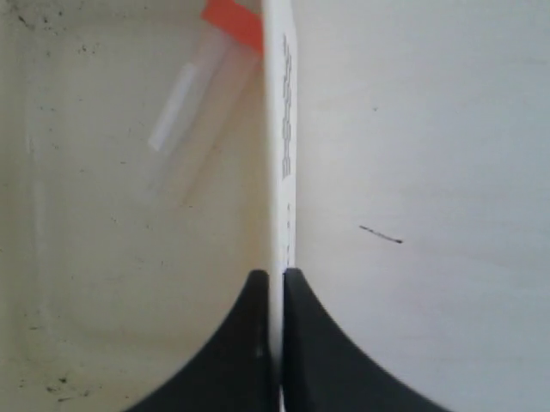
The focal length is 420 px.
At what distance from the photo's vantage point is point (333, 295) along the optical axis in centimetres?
21.5

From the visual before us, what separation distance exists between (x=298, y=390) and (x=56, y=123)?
200 mm

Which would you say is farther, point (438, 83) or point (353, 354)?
point (438, 83)

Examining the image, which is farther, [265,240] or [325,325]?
[265,240]

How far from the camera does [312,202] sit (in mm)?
213

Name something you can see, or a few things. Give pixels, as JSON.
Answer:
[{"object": "orange-red cap", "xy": [234, 22]}]

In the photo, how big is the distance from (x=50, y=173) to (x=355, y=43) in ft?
0.54

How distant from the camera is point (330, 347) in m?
0.08

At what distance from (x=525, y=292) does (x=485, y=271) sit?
0.02 m

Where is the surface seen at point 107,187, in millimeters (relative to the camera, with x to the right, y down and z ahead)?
(-84, 0, 217)

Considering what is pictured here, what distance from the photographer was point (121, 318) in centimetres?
22.1

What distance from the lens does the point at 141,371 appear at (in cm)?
22.1

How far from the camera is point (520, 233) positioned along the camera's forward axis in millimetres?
179

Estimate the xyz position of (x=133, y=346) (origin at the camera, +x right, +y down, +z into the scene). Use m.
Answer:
(-0.073, 0.083, 0.221)

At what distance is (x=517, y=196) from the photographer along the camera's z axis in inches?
6.99

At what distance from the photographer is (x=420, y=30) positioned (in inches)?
7.16

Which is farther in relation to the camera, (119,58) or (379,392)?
(119,58)
